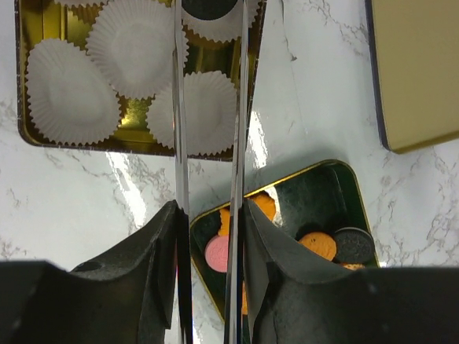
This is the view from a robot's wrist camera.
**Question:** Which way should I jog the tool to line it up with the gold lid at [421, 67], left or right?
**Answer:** right

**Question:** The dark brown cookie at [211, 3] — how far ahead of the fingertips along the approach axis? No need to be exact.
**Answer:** about 14 cm

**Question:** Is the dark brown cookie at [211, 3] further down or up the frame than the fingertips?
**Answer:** up

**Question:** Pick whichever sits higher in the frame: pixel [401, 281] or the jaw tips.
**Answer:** the jaw tips

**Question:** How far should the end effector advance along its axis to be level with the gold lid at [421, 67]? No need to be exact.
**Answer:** about 19 cm

